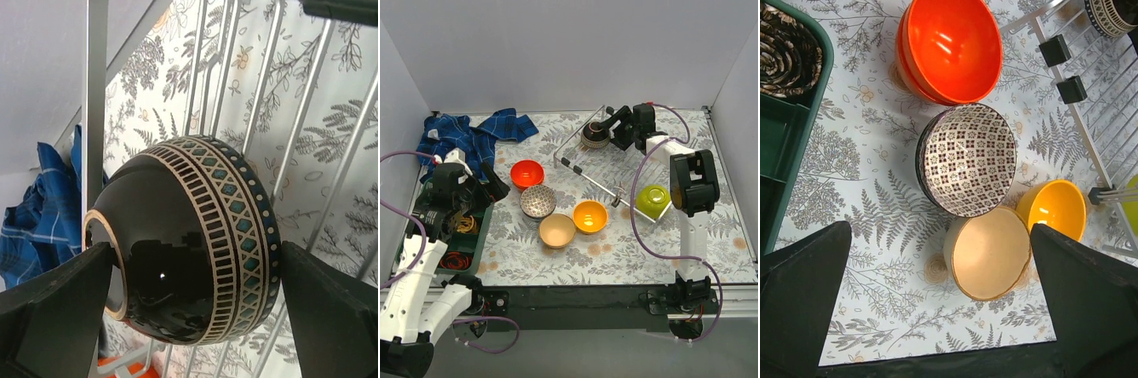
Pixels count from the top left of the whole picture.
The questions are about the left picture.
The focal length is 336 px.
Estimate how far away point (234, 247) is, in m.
0.130
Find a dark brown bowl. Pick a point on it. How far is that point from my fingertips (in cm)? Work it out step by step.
Where the fingertips would meet: pixel (197, 250), depth ≈ 14.9 cm
Dark brown bowl: pixel (183, 246), depth ≈ 12.8 cm
Ahead = object depth − fingertip depth = 12.8 − 14.9 = -2.1 cm
Right of the fingertips ≈ -0.5 cm
Down from the fingertips ≈ -0.4 cm
Straight-line distance = √(ahead² + right² + down²) = √((-2.1)² + (-0.5)² + (-0.4)²) = 2.2 cm
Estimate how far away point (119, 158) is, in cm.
36.6
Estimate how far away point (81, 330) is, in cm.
10.7
